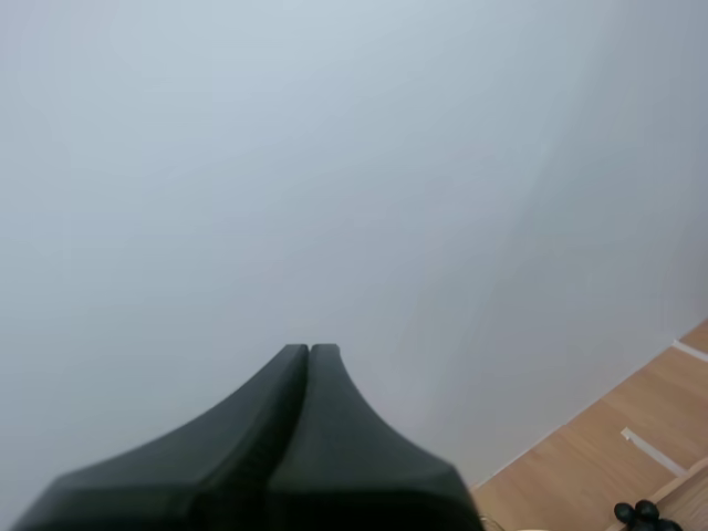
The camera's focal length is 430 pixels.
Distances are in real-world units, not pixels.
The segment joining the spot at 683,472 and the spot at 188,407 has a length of 561mm.
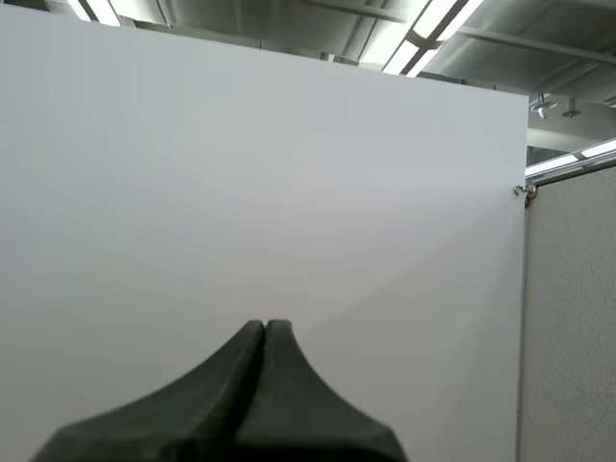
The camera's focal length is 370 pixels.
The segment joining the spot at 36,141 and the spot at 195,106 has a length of 202mm.
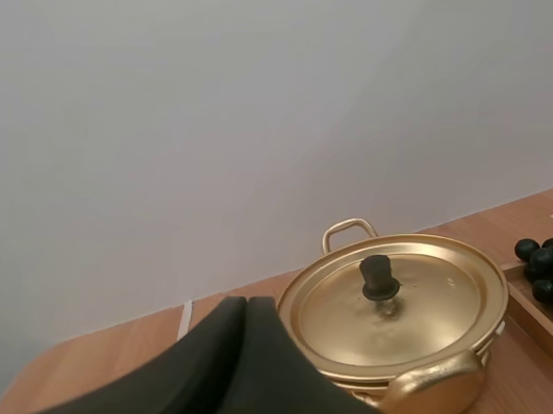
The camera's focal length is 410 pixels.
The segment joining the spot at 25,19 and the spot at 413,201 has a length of 453mm.
